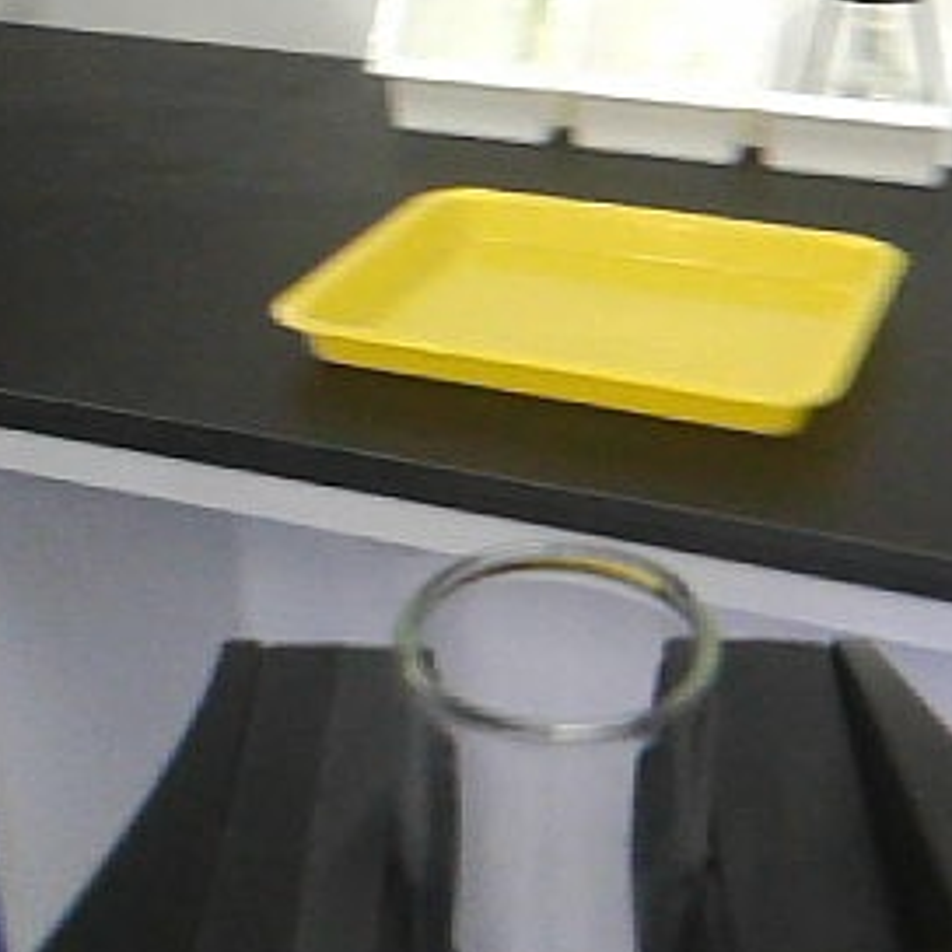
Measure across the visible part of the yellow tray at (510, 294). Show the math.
Actual size ≈ 33.6 cm
Opposite edges: (317, 270), (869, 341)
Size in pixels = √((869 - 317)² + (341 - 270)²) = 557 px
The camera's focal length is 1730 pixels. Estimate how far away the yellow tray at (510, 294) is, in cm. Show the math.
Depth = focal length · actual size / size in pixels = 1730 · 33.6 / 557 = 104.4 cm
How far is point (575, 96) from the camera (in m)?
1.362
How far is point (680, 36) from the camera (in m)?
1.538
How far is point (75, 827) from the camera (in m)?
1.250
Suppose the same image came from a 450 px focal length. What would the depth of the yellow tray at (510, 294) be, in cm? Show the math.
Depth = focal length · actual size / size in pixels = 450 · 33.6 / 557 = 27.1 cm
